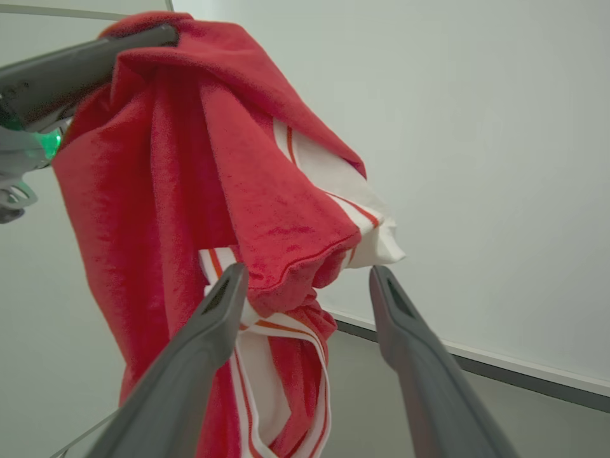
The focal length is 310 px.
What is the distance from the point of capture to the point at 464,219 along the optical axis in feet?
2.016

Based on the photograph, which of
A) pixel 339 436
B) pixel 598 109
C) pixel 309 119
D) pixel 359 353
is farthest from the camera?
pixel 359 353

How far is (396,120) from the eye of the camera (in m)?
0.641

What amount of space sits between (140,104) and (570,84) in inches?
22.66

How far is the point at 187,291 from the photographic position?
0.458ft

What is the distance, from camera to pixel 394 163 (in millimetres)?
674

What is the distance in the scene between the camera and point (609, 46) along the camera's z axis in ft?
1.323

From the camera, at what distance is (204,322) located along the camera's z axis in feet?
0.268

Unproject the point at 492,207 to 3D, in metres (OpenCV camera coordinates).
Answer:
(0.351, -0.041, 0.571)

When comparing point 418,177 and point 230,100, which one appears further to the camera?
point 418,177

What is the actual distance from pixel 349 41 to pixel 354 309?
2.214ft

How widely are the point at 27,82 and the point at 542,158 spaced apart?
62.6 cm

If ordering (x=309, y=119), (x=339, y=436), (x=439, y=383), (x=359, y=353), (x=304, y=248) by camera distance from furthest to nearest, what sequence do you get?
(x=359, y=353)
(x=339, y=436)
(x=309, y=119)
(x=304, y=248)
(x=439, y=383)

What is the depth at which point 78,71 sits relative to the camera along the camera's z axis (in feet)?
0.436

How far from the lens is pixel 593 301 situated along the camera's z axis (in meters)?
0.505

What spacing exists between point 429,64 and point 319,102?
0.261 metres

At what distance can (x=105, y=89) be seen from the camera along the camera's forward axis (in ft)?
0.477

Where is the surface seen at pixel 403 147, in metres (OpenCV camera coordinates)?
(0.204, -0.167, 0.650)

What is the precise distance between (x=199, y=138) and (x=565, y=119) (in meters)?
0.558

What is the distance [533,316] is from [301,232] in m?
0.663

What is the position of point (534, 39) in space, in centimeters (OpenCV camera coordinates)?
(34.1, -28.3, 45.7)

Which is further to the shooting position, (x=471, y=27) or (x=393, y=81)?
(x=393, y=81)

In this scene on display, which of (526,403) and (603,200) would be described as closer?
(603,200)
